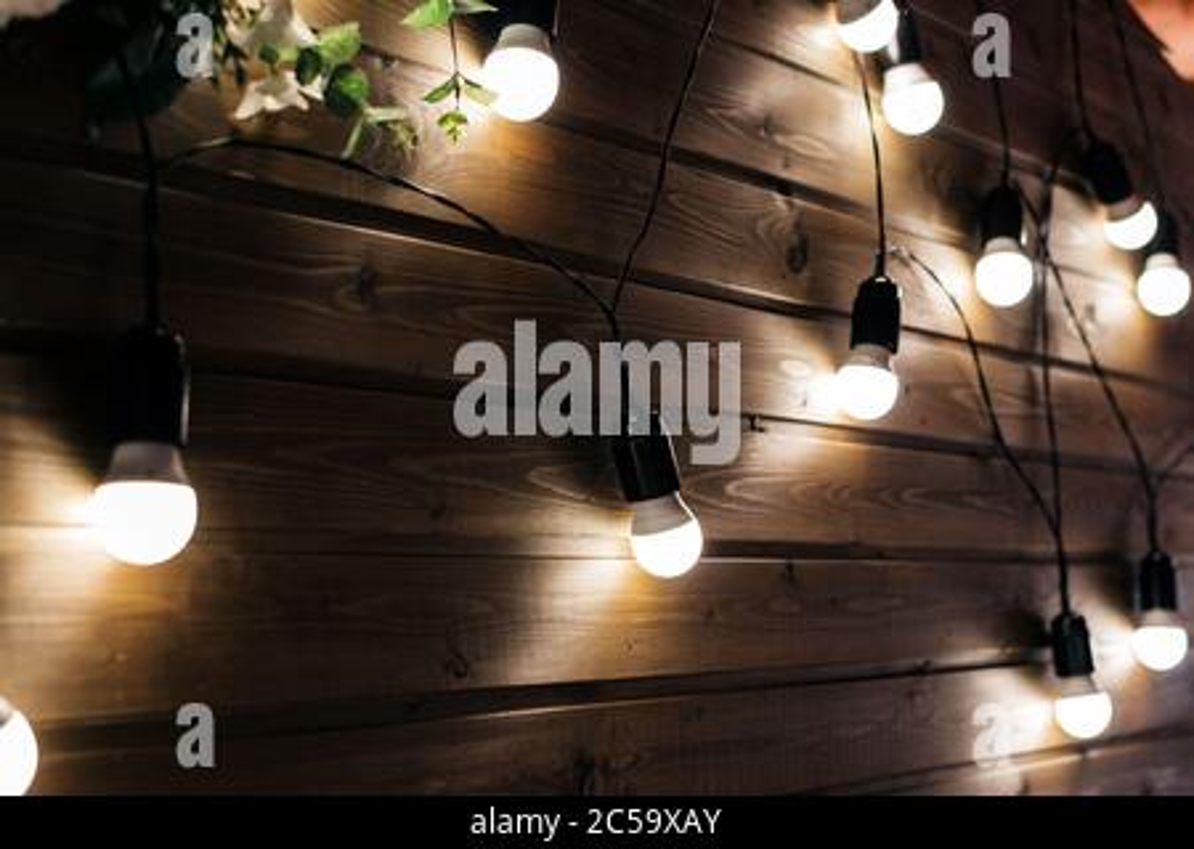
Input: Can the hand, opened 2 cm, get around the light bulb at (144,505)?
Output: no
Input: Can the hand, opened 1.9 cm, get around the black bulb socket at (149,388)?
Output: no
Input: Could you tell me how long the black bulb socket at (149,388) is in the real world? Roughly is fine.
Output: I'd guess 5 cm.
